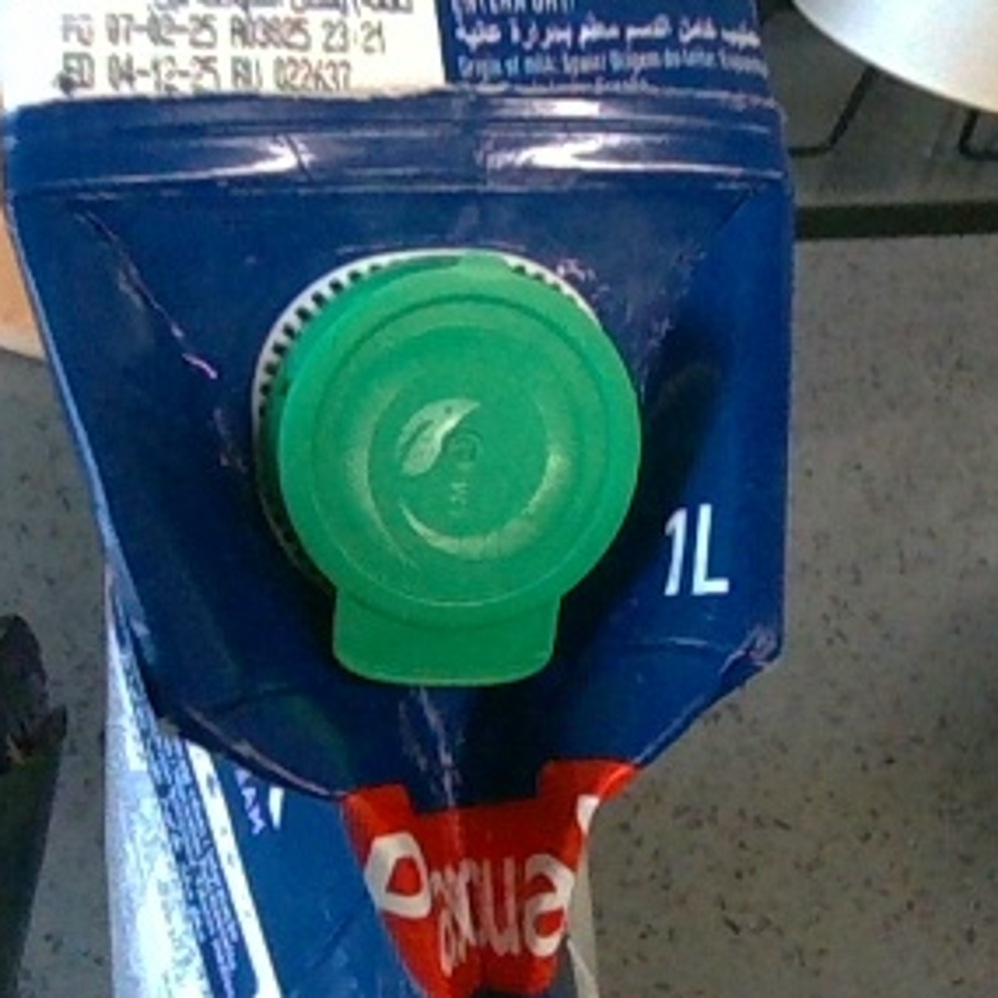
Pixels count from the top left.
Question: Would the green screw cap make it through a 1 centimetre-wide passage?
Answer: No

Question: what is distance of the green screw cap to the camera
[cm]
Answer: 10.8

